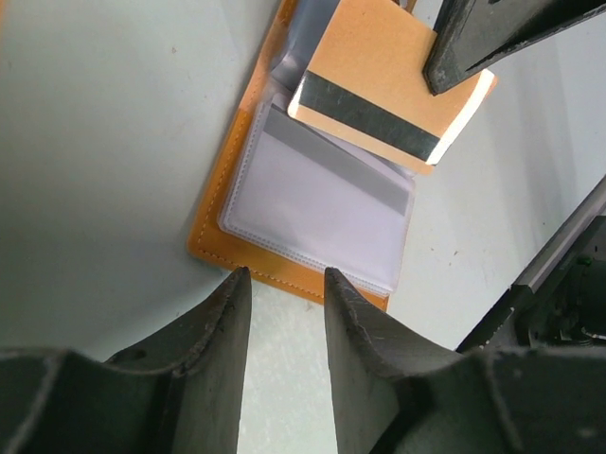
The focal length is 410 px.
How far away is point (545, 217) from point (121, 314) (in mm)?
334

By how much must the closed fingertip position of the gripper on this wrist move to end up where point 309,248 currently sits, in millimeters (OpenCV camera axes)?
(9, -10, 17)

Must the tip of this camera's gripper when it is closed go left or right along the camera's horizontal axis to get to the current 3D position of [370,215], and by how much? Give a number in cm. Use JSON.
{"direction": "right", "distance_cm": 3.7}

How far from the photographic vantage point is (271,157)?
15.7 centimetres

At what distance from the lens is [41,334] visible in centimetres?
11.5

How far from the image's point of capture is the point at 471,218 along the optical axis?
0.864ft

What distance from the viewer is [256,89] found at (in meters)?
0.158

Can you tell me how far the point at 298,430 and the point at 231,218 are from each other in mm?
100

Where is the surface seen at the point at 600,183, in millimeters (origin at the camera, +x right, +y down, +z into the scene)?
(314, -46, 435)

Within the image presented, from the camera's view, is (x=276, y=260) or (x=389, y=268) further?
(x=389, y=268)

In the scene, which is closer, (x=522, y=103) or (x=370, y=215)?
(x=370, y=215)

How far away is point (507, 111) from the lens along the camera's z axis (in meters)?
0.294

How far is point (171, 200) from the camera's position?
139 mm

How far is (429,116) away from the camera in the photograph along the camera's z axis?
18.2 cm

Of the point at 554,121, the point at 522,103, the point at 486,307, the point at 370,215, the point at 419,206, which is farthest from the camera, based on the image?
the point at 554,121

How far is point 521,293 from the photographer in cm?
30.8

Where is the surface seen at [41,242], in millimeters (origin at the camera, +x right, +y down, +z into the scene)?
(-76, 5, 115)

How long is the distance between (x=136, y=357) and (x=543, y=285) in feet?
1.106

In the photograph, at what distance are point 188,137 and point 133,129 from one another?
1.9cm

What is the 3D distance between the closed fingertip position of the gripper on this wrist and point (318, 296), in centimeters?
3.1

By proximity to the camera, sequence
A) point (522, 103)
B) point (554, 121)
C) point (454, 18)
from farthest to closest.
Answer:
point (554, 121) → point (522, 103) → point (454, 18)

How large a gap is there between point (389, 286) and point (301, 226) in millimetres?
60

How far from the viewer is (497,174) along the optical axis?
28.5 centimetres

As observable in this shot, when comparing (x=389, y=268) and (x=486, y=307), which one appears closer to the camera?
(x=389, y=268)

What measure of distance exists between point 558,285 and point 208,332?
32.6 cm

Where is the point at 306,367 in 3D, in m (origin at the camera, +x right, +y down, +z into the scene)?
(0.001, 0.062, 0.178)

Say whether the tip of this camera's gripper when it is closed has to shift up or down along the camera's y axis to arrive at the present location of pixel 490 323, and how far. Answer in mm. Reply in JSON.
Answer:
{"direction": "down", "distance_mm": 48}
